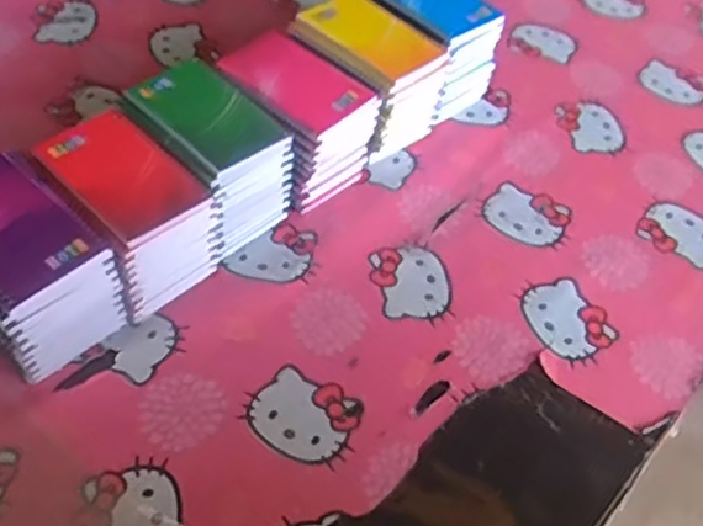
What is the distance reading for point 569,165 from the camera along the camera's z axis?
2.839ft

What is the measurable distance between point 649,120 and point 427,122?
0.289 m

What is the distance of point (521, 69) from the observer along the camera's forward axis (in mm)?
948

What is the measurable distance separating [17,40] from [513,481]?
702 mm

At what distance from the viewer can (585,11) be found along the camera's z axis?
107.6cm

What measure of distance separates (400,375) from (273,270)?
14.8 cm

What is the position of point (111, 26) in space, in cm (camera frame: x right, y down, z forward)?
(-27.9, -27.5, 91.5)

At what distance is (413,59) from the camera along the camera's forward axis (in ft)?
2.575

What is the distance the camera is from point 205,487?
0.570 metres

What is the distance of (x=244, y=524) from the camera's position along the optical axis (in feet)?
1.830

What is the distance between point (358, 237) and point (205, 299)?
0.532ft

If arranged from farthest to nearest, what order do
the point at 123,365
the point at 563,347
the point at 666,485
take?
the point at 666,485 → the point at 563,347 → the point at 123,365

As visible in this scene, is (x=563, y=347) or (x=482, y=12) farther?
(x=482, y=12)

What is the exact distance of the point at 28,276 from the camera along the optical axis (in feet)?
1.760

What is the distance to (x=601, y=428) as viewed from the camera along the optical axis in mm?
656

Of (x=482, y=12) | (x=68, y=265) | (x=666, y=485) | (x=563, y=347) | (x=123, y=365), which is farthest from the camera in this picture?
(x=666, y=485)

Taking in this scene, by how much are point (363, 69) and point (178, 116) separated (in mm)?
186

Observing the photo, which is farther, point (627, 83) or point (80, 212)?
point (627, 83)

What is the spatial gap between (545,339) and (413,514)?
211 millimetres

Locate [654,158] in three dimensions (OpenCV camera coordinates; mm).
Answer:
(330, -114, 895)

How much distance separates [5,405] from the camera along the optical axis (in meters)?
0.582

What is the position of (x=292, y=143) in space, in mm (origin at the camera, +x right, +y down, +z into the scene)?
(-51, -104, 689)
